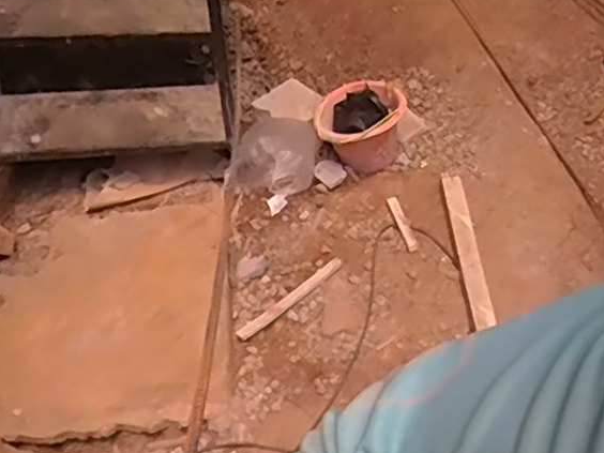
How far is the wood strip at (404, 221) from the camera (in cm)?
186.9
